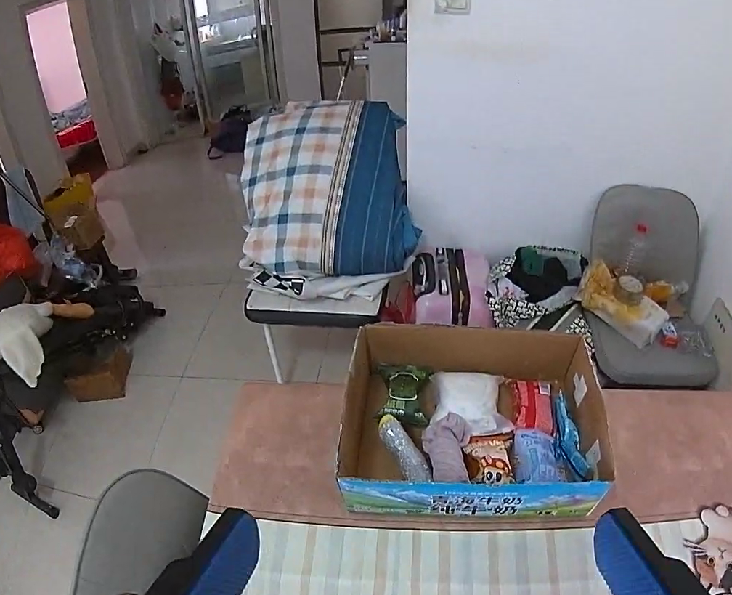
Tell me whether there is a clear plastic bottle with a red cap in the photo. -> Yes, a clear bottle with a red cap is on a chair.
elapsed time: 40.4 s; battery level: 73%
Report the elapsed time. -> 40.4 s
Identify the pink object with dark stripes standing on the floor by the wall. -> It is a pink suitcase.
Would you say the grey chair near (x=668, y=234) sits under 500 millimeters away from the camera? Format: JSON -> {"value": false}
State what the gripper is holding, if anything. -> The gripper is not holding anything.
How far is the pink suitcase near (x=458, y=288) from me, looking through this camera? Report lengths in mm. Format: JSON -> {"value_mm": 1259}
